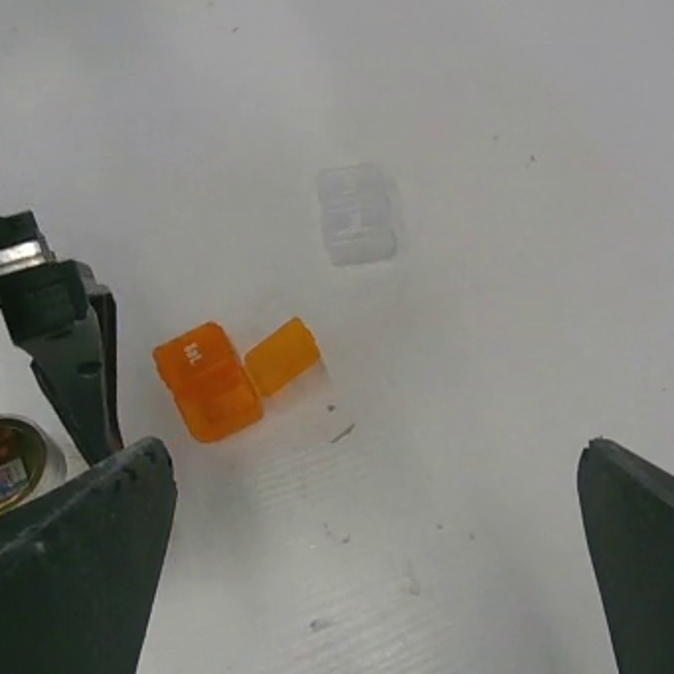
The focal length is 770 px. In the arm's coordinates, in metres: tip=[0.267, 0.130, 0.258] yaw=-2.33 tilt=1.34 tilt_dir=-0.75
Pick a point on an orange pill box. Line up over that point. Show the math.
Orange pill box: at (198, 362)
Going straight down, the gripper lands at: (402, 630)
Error right in the picture ≈ -0.106 m
Error up in the picture ≈ 0.132 m
Picture right, in the arm's axes = (cos(yaw), sin(yaw)) = (cos(-2.33), sin(-2.33)) = (-0.688, -0.725)
Picture up, in the arm's axes = (-sin(yaw), cos(yaw)) = (0.725, -0.688)
Move = error right × picture right + error up × picture up = -0.106 × (-0.688, -0.725) + 0.132 × (0.725, -0.688) = (0.169, -0.014) m
New position = tip + move = (0.267, 0.130) + (0.169, -0.014) = (0.436, 0.116) m
Length of the move = √(0.169² + (-0.014)²) = 0.170 m
Lined up already (within 0.02 m)? 0.170 ≥ 0.02, so no
